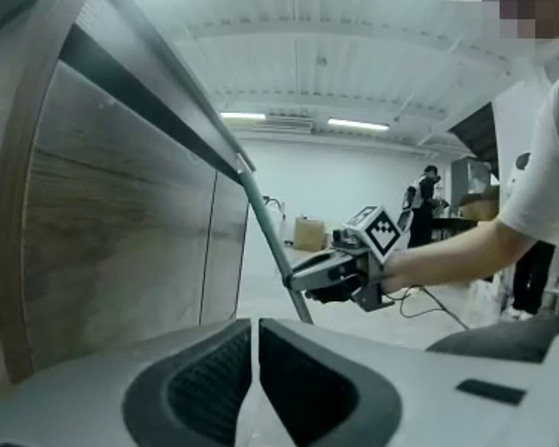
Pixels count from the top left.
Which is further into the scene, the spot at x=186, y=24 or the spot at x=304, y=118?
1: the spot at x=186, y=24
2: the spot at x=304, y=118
2

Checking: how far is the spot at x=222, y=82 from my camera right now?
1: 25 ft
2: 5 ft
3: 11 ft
3

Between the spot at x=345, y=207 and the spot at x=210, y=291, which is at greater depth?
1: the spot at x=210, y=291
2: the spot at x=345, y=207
2

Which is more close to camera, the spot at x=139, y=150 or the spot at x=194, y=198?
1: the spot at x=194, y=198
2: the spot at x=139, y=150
2

